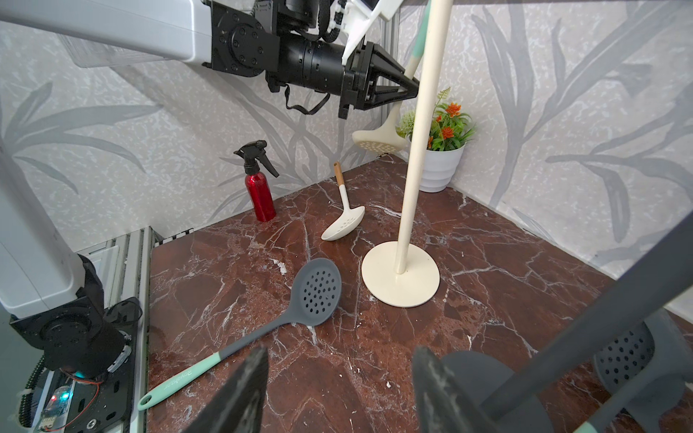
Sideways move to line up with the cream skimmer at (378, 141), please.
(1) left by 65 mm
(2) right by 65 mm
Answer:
2
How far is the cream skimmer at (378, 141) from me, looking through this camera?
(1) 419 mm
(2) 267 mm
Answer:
1
